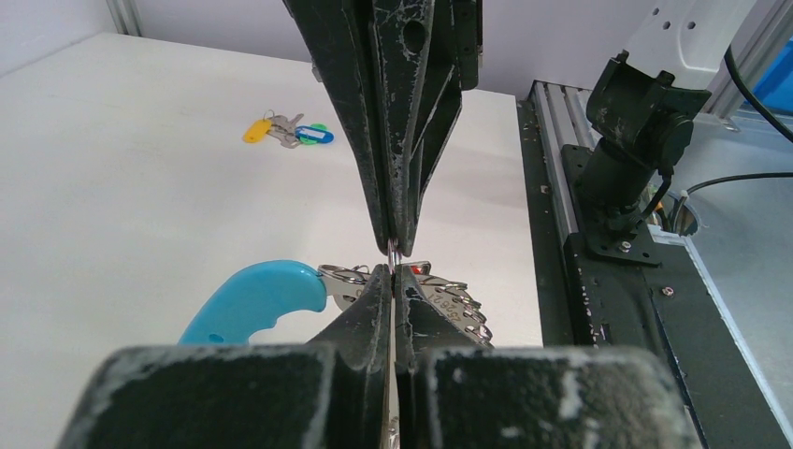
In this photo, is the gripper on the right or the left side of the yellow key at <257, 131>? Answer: right
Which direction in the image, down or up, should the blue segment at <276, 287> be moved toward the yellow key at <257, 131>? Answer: up
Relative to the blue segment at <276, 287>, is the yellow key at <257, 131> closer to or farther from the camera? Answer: farther
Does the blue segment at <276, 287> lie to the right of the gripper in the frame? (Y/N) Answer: N
